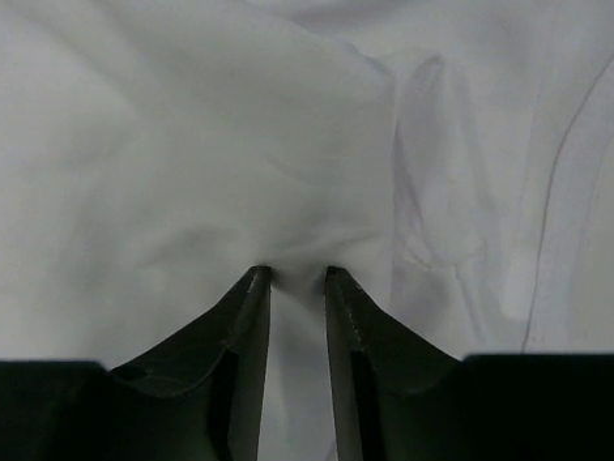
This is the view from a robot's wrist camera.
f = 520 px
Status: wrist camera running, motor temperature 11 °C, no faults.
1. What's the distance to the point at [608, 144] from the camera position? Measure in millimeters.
Roughly 167 millimeters.
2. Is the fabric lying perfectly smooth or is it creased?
Creased, with soft folds
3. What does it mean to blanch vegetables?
Boil briefly, then chill in ice water
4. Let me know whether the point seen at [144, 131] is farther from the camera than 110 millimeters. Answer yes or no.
Yes.
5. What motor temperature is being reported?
The reported motor temperature is 11 °C.
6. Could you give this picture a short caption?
Gripper reaching over rumpled cloth
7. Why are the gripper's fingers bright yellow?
They aren't yellow; they're black
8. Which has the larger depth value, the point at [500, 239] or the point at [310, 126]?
The point at [500, 239].
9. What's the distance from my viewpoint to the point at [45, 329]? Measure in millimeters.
161 millimeters from the camera.
